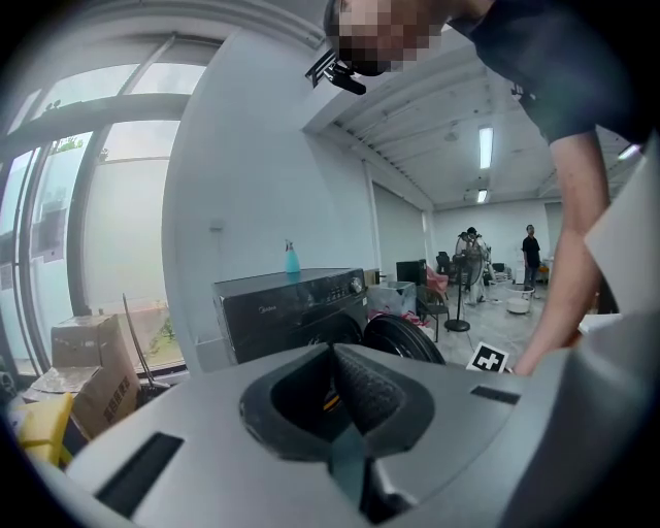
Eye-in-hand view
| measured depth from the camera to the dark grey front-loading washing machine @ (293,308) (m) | 0.45 |
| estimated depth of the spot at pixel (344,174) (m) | 1.91 |
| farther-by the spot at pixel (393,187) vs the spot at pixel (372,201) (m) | 0.77 |
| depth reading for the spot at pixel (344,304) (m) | 0.62 |
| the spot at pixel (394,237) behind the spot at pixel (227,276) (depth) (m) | 2.10 |
